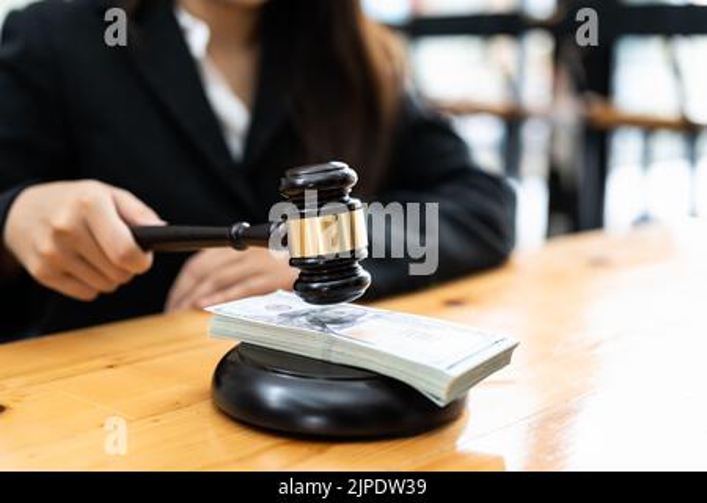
The estimated depth of the gavel handle from the camera is 694 mm.
Of the pair the black sound block and the white blouse, the one farther out is the white blouse.
At its longest, the dollar bill seen at (x=368, y=340) measures roughly 145 mm.
The z-distance from the camera to the wooden gavel is 638 mm.
